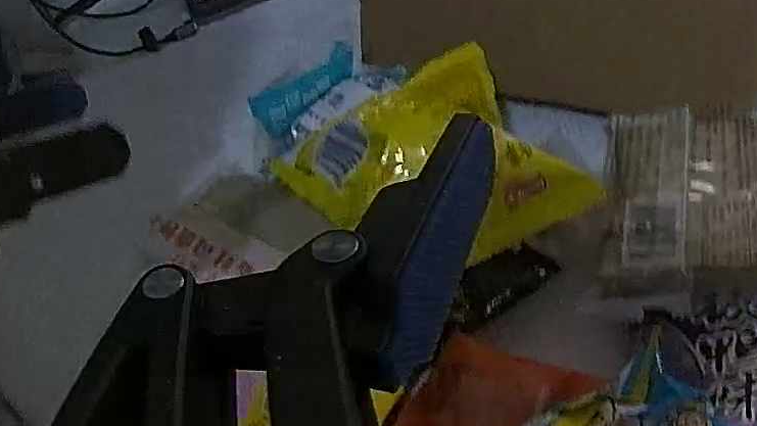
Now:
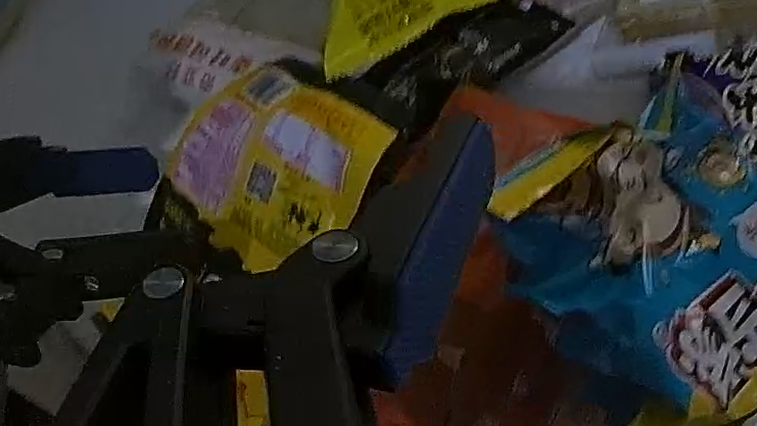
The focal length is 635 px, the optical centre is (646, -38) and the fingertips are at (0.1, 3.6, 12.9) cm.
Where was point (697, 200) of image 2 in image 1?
out of view
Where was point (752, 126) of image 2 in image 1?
[721, 374]
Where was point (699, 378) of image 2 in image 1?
out of view
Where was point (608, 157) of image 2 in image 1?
out of view
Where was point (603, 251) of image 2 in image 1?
out of view
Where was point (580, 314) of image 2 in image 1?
out of view
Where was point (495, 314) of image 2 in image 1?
out of view
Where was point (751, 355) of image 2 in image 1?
out of view
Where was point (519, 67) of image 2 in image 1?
[509, 310]
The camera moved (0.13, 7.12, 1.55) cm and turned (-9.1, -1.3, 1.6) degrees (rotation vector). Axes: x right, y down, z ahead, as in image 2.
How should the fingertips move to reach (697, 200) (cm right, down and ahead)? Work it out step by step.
Match in image 1: out of view, so can't triangulate
Depth: about 17.9 cm
Right of the camera: about 1.5 cm
Down from the camera: about 7.1 cm
From the fingertips = (right, down, depth) - fingertips = (1.5, 7.1, 17.9) - (0.1, 3.6, 12.9) = (1.4, 3.5, 5.0) cm
Between the fingers? no
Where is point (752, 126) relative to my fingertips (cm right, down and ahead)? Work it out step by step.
Match in image 1: (721, 374)
Lens distortion: too large to triangulate
Depth: about 22.8 cm
Right of the camera: about 3.9 cm
Down from the camera: about 6.1 cm
From the fingertips = (right, down, depth) - fingertips = (3.9, 6.1, 22.8) - (0.1, 3.6, 12.9) = (3.8, 2.5, 9.9) cm
Between the fingers? no
